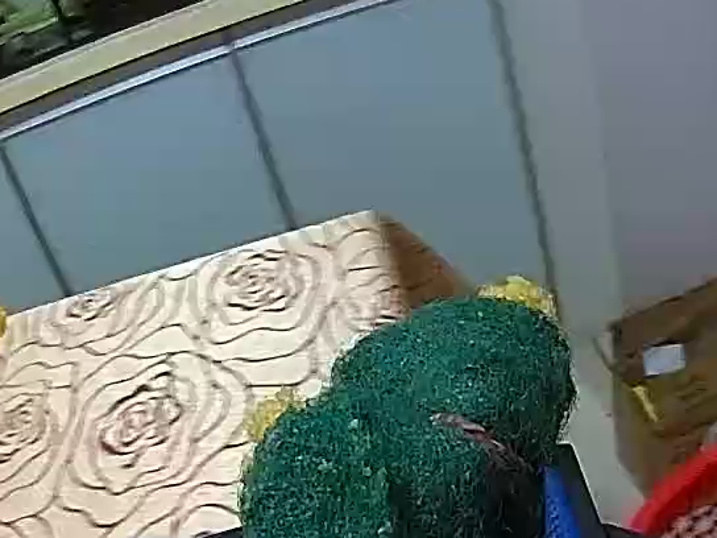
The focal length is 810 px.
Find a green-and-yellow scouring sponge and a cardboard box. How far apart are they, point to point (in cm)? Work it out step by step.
Green-and-yellow scouring sponge: at (392, 501), depth ≈ 9.0 cm
Cardboard box: at (713, 352), depth ≈ 105.0 cm
Gap in the image plane ≈ 40.1 cm
Depth gap = 105.0 - 9.0 = 96.0 cm
Straight-line distance = √(gap in the image plane² + depth gap²) = √(40.1² + 96.0²) = 104.0 cm
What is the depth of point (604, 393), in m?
1.314
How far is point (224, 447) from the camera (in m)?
0.411
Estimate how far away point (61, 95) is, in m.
1.034
